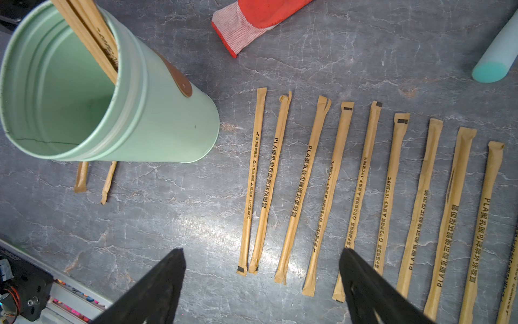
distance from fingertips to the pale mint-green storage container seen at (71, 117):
19.3 centimeters
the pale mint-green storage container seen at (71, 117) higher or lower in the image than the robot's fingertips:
higher
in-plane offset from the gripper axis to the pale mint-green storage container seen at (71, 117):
16.4 centimeters to the left, 4.7 centimeters up
